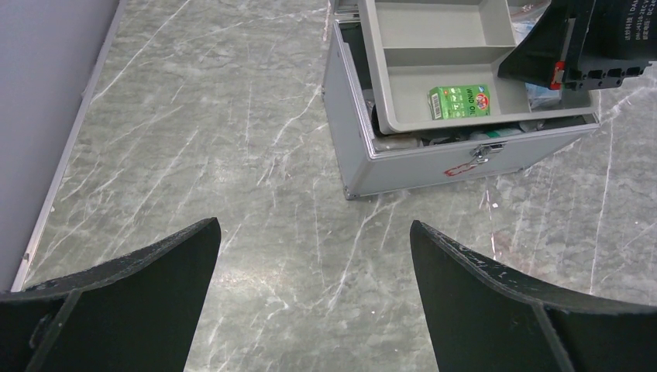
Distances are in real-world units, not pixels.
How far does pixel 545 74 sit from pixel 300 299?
312 mm

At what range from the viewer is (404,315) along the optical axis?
0.36 metres

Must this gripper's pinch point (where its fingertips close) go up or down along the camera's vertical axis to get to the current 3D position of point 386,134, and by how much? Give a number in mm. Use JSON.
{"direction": "up", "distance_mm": 63}

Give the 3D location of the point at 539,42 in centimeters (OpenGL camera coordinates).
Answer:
(18.1, 12.5, -28.3)

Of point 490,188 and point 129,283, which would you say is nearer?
point 129,283

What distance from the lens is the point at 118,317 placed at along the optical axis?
0.257ft

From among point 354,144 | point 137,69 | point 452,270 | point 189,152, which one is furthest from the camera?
point 137,69

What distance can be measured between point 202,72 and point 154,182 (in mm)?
160

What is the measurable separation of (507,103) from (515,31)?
79mm

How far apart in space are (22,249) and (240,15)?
0.39m

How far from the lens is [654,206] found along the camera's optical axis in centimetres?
45.7

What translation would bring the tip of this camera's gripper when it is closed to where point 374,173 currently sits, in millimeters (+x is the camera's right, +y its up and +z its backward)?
(52, 32, -181)

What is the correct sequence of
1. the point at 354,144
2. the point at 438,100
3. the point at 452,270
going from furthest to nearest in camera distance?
the point at 354,144 > the point at 438,100 > the point at 452,270

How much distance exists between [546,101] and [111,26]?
1.765 ft

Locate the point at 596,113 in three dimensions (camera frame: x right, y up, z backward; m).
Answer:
(0.276, 0.077, -0.340)

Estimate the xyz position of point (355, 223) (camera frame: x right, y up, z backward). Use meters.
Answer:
(0.032, -0.042, -0.393)

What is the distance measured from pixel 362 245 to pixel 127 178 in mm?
278

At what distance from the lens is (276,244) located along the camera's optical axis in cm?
37.3

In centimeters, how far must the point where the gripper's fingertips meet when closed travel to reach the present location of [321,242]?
23.5

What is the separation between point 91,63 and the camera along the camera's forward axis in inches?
16.79

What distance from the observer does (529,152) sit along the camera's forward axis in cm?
36.9

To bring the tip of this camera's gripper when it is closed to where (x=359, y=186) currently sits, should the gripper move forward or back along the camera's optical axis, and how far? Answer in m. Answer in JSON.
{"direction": "forward", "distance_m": 0.215}

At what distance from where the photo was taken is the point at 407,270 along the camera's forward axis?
1.250 feet

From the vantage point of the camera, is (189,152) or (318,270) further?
(189,152)

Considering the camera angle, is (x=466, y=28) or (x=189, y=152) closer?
(x=466, y=28)

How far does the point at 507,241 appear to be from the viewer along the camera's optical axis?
16.15 inches

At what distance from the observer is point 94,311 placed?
0.07 meters
